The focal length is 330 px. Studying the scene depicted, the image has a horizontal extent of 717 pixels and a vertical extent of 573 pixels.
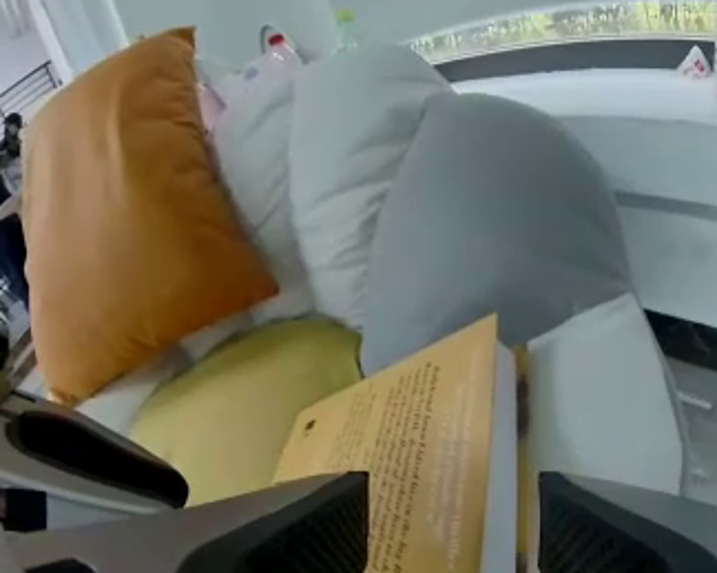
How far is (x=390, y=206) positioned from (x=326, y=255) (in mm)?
116

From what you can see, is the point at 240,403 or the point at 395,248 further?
the point at 240,403

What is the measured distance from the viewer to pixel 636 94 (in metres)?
0.294

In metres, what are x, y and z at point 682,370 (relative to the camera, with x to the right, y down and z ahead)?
(0.496, 0.132, 0.355)

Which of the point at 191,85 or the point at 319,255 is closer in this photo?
the point at 319,255

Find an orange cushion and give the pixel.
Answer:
[118,206]

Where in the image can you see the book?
[417,472]

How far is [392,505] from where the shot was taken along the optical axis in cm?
12.2

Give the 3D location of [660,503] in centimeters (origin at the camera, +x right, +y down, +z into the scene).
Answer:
(6.2, 4.8, 4.4)

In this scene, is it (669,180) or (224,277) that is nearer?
(669,180)

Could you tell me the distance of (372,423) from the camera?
0.158 metres

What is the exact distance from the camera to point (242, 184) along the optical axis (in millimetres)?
488

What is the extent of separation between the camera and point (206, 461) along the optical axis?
35.4 cm

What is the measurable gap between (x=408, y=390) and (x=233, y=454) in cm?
28.6

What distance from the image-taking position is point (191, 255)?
42.5 centimetres

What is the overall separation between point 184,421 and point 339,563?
1.360 feet

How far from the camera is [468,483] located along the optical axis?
10.3 cm

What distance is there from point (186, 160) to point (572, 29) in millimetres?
638

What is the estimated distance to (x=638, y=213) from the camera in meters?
0.304
